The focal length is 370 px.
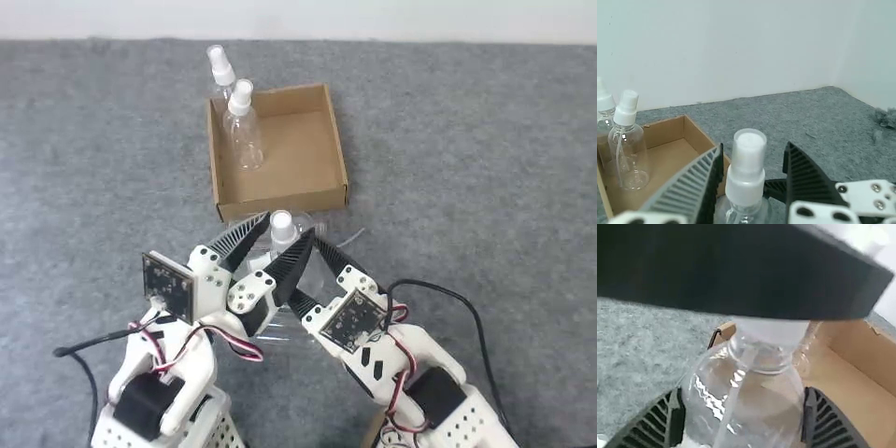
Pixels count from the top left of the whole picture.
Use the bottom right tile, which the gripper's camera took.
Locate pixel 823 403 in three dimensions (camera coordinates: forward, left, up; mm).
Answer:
(121, -25, -22)

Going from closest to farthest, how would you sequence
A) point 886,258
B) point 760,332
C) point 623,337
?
1. point 760,332
2. point 623,337
3. point 886,258

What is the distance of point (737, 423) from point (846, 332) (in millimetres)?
259

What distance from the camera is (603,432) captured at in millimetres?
236

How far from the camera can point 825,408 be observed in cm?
11.7

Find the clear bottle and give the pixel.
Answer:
[747,371]

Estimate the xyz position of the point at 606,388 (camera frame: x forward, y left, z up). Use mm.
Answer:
(260, 97, -36)

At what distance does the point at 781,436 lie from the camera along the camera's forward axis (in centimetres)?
12.3

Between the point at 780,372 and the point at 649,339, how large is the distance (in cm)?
21.3

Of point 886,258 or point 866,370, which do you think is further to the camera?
point 886,258

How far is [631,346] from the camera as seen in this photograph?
0.296 meters

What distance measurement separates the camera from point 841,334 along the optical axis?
359 mm

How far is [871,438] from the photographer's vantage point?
0.994 feet

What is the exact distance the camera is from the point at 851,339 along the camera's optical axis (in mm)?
355

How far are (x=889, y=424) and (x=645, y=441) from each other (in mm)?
274

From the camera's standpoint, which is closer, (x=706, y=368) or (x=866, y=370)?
(x=706, y=368)

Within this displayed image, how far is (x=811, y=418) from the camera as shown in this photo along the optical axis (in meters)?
0.115

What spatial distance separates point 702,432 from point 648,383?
161 millimetres
